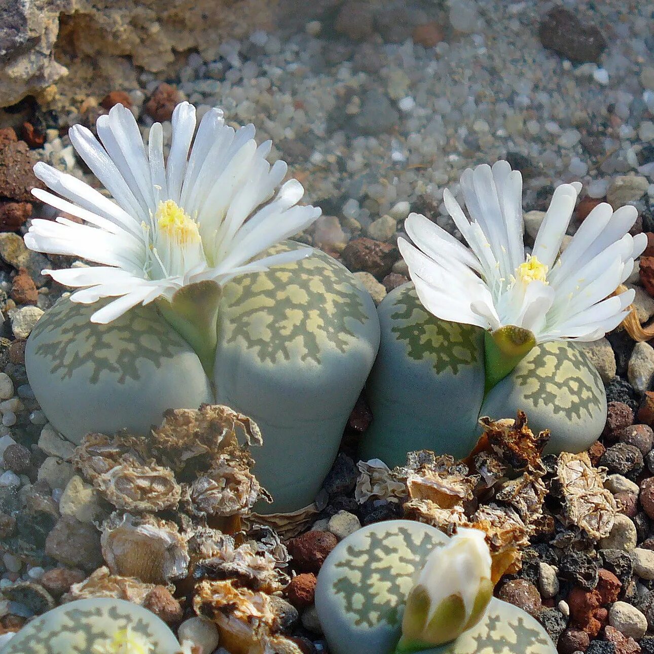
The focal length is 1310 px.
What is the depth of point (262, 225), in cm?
13.4
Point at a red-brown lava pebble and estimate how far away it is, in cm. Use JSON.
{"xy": [311, 549], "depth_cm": 14.0}
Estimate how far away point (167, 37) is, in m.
0.190
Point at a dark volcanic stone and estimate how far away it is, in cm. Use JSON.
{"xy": [571, 36], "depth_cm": 20.0}
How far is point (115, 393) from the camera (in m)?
0.134
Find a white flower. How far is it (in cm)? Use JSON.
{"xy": [166, 209], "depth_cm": 13.7}
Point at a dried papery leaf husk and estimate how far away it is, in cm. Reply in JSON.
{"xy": [202, 433], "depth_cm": 13.4}
